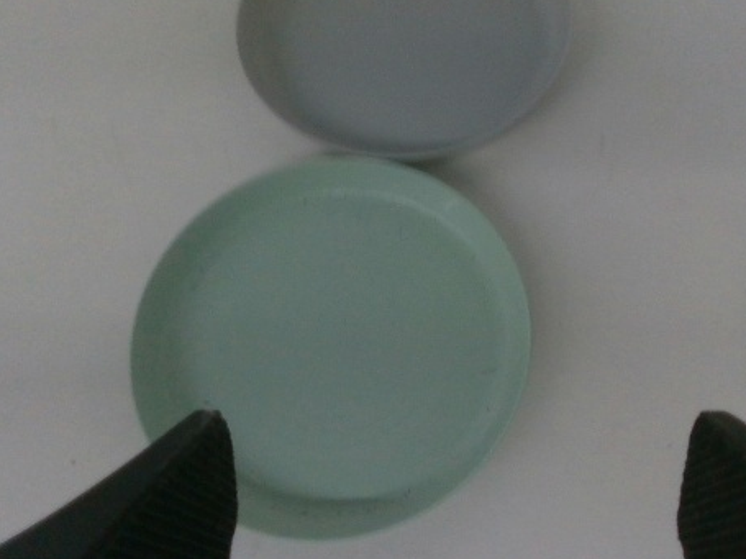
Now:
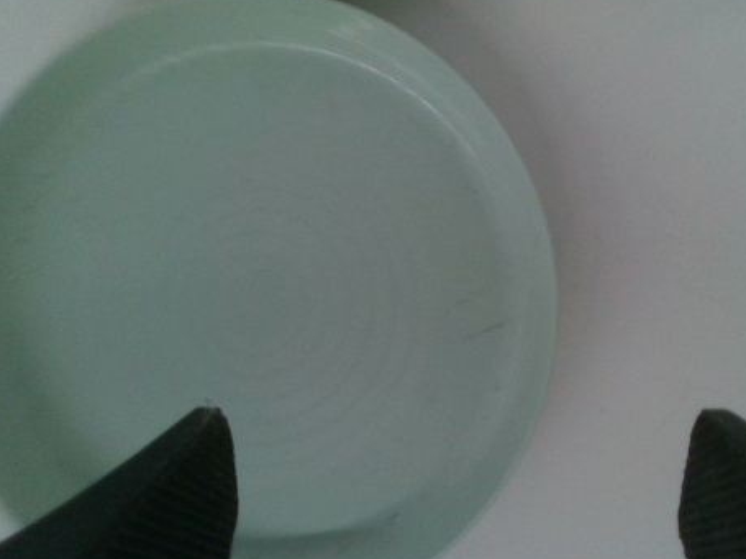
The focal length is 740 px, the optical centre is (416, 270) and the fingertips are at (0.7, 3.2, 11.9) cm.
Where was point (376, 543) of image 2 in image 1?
[393, 507]
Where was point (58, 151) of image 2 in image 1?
[225, 241]
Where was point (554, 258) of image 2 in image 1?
[531, 331]
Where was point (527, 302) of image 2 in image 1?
[511, 357]
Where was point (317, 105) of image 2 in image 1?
[391, 229]
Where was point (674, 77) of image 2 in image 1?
[613, 236]
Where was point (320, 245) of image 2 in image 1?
[380, 312]
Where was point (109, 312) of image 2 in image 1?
[238, 339]
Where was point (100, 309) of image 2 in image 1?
[233, 337]
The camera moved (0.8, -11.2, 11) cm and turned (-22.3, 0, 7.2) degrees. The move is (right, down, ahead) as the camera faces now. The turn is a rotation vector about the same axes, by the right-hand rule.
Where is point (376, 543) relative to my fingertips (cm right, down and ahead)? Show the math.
Match in image 1: (393, 507)
Lens distortion: small
With the camera's turn undone = (393, 507) rotated by (22.3, 0, -7.2) degrees = (405, 213)
Shift in y = 213 − 543 = -330 px
Pixels from centre = 213 − 270 = -57 px
Depth = (focal length × move down − pixels from centre × move ahead) / shift = (740 × (-11.2) − (-57) × 11) / (-330) = (-8288 − (-627)) / (-330) = -7661 / (-330) = 23.2 cm
Right of the camera = (x − centre x) × depth / focal length = (376 − 416) × 23.2 / 740 = -1.3 cm
Down from the camera = (y − centre y) × depth / focal length = (543 − 270) × 23.2 / 740 = 8.6 cm
Offset = (right, down, depth) − fingertips = (-1.3, 8.6, 23.2) − (0.7, 3.2, 11.9) = (-2.0, 5.4, 11.3) cm
Would closing now pinch that exact spot? no
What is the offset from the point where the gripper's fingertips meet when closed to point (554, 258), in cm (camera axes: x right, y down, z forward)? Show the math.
Match in image 1: (531, 331)
Lens distortion: small
With the camera's turn undone = (531, 331) rotated by (22.3, 0, -7.2) degrees = (525, 20)
Shift in y = 20 − 258 = -238 px
Pixels from centre = 20 − 270 = -250 px
Depth = (focal length × move down − pixels from centre × move ahead) / shift = (740 × (-11.2) − (-250) × 11) / (-238) = (-8288 − (-2750)) / (-238) = -5538 / (-238) = 23.3 cm
Right of the camera = (x − centre x) × depth / focal length = (554 − 416) × 23.3 / 740 = 4.3 cm
Down from the camera = (y − centre y) × depth / focal length = (258 − 270) × 23.3 / 740 = -0.4 cm
Offset = (right, down, depth) − fingertips = (4.3, -0.4, 23.3) − (0.7, 3.2, 11.9) = (3.6, -3.6, 11.4) cm
Would closing now pinch that exact spot? no
